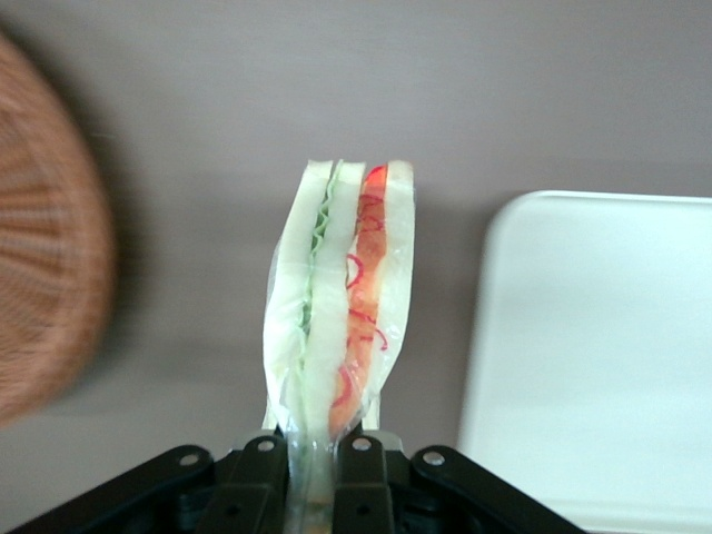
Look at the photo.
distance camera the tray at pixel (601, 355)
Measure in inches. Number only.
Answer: 12.3
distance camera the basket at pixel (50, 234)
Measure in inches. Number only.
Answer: 11.3
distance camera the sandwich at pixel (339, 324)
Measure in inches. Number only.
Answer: 5.2
